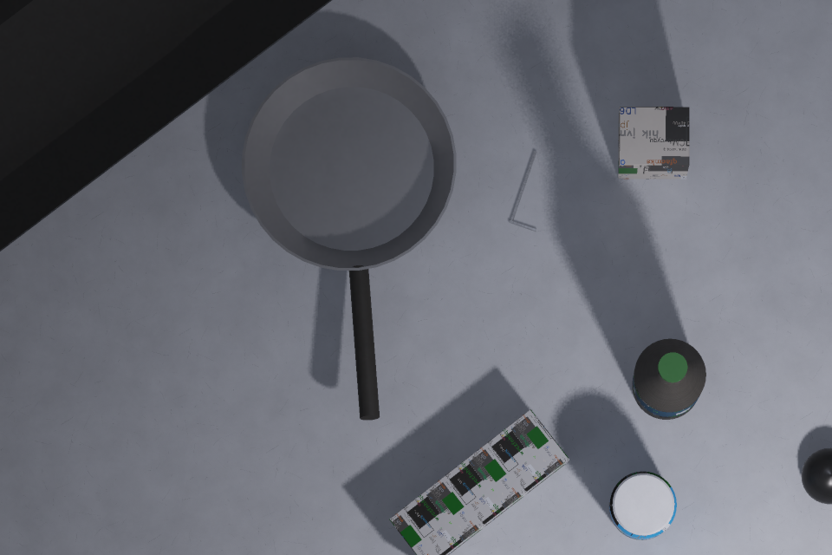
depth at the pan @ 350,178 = 367 centimetres
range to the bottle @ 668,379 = 334 centimetres
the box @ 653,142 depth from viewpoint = 354 centimetres
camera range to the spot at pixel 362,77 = 367 centimetres
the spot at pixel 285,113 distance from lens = 368 centimetres
